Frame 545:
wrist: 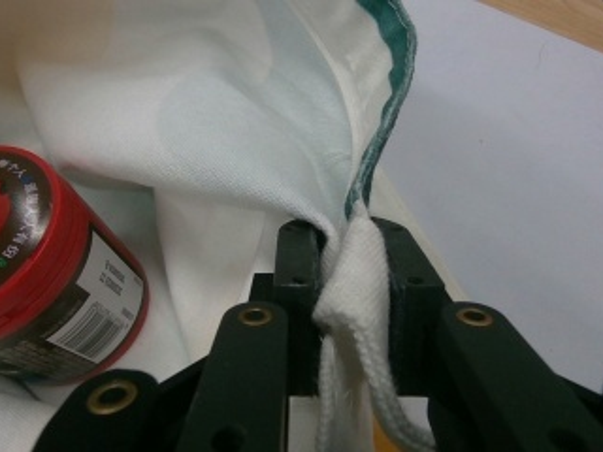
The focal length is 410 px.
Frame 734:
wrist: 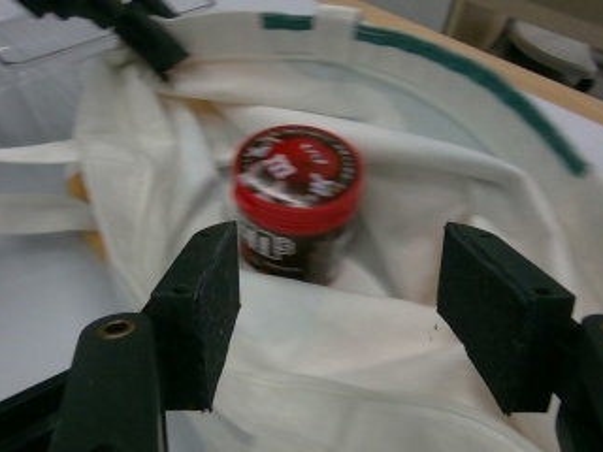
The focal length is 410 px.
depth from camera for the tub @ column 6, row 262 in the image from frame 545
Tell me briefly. Roughly 11.1 centimetres.
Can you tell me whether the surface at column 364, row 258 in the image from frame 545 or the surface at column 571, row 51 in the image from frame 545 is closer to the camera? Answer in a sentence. The surface at column 364, row 258 in the image from frame 545 is nearer.
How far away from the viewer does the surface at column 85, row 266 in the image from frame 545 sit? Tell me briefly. About 13.2 centimetres.
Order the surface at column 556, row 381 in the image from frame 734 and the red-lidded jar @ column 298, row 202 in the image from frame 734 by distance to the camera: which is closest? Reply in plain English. The surface at column 556, row 381 in the image from frame 734, I think.
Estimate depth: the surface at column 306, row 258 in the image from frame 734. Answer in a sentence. I'd estimate 20.5 centimetres.
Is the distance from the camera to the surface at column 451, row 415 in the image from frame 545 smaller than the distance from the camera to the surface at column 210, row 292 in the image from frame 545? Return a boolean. True
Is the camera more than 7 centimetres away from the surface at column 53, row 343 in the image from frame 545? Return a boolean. True
